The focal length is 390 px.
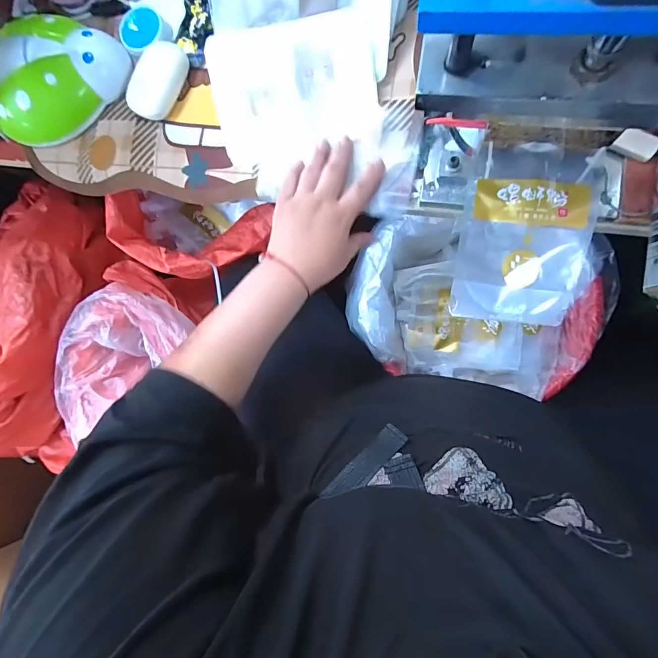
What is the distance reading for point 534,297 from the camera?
14.63 inches

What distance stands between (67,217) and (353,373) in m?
0.580

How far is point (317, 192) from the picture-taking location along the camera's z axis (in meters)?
0.411

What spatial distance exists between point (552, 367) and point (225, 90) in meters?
0.594

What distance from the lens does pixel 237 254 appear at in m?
0.576

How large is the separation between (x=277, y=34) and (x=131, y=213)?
0.361 m

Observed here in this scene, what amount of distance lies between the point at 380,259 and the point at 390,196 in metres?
0.173

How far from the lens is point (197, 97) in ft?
1.575

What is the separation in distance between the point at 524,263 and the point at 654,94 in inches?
5.63

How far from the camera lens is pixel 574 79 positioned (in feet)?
0.891

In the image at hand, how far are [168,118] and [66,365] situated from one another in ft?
1.429

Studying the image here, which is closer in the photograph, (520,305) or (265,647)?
(265,647)

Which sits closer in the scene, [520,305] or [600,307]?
[520,305]

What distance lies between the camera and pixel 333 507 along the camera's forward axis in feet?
0.901

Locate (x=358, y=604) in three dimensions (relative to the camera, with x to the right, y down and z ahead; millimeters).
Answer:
(15, 141, 201)

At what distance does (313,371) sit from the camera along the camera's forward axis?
0.662 meters

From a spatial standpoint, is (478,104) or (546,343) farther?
(546,343)

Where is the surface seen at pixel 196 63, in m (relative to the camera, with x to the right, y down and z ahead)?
(-0.163, -0.326, 0.481)

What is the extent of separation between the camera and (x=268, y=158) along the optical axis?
456mm

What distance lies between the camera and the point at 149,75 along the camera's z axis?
1.543 feet

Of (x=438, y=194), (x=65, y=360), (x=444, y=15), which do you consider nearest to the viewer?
(x=444, y=15)

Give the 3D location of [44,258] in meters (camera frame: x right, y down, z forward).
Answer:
(-0.478, -0.119, 0.657)

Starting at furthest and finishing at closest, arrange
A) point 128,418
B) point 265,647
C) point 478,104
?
point 128,418, point 478,104, point 265,647
